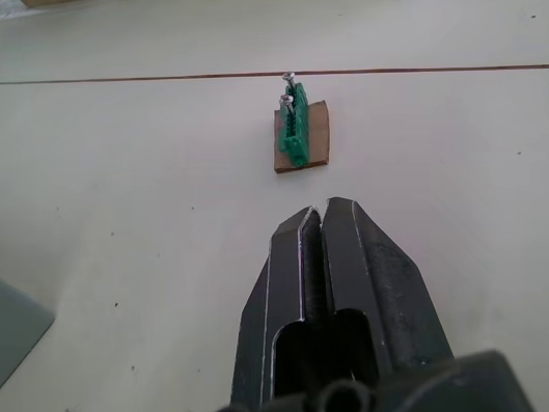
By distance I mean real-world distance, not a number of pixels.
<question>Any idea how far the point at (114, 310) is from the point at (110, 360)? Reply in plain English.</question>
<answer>About 2.2 centimetres.</answer>
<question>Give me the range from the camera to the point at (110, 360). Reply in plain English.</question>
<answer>Maybe 15.6 centimetres.</answer>
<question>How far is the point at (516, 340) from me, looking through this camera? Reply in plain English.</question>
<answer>I'd say 11.6 centimetres.</answer>
